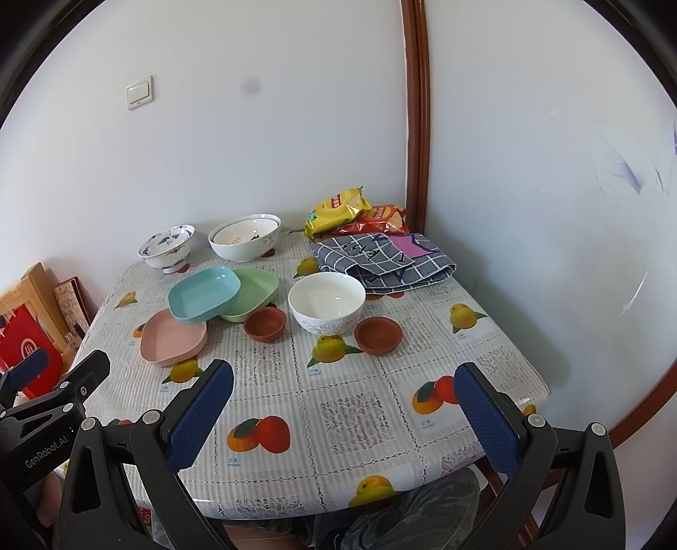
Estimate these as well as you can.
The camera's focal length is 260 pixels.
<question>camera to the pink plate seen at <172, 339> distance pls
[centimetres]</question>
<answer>40.2 cm from the camera.</answer>
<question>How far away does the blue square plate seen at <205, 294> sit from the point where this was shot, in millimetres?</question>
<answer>454 mm or so.</answer>
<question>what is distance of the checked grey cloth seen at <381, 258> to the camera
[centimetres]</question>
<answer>Close to 55.6 cm.</answer>
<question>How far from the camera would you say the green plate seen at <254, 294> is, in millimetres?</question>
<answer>It's 509 mm away.</answer>
